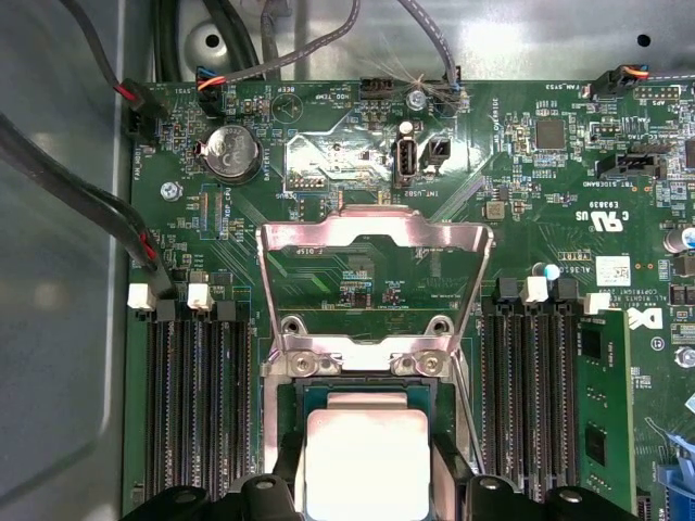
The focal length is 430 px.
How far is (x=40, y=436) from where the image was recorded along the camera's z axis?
4.75 inches

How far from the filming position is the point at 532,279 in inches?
5.67

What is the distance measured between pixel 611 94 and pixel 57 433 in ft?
0.739

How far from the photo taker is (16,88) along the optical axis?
0.111m

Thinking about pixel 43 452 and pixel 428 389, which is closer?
pixel 43 452

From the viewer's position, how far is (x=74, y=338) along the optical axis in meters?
0.135

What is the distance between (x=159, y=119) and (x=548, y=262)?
16.0 centimetres

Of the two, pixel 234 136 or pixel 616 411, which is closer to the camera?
pixel 616 411

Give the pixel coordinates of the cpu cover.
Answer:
[369, 230]

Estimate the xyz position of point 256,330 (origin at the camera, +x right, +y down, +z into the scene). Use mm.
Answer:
(-34, 24, 161)

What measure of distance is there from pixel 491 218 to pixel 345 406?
88mm

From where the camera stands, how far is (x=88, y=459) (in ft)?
0.466

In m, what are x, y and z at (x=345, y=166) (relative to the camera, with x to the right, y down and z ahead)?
(-0.001, -0.038, 0.165)

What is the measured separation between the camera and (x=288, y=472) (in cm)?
11.7

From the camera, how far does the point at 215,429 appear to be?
0.514 ft

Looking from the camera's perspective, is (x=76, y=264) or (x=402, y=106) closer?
(x=76, y=264)

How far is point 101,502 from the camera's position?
5.86 inches

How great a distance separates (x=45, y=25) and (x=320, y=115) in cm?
8.9
